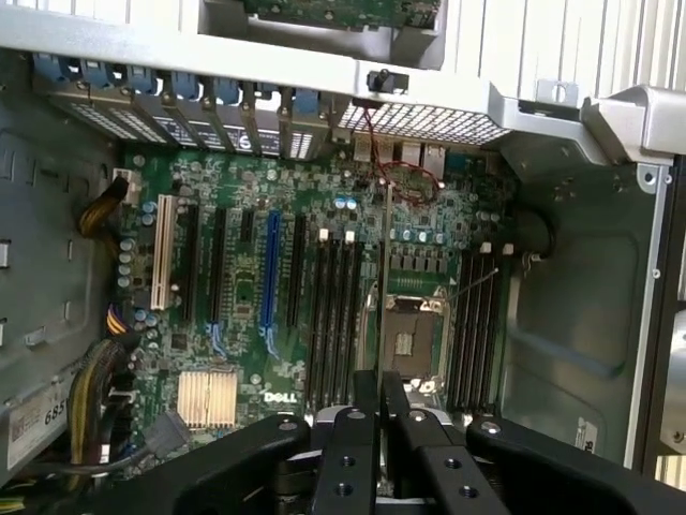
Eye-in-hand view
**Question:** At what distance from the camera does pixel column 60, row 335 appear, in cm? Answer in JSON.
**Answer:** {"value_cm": 26}

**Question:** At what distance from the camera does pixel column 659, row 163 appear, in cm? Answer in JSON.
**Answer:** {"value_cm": 22}

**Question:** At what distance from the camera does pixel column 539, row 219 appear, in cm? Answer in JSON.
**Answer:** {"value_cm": 33}

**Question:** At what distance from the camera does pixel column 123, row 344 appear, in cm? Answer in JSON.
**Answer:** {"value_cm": 26}

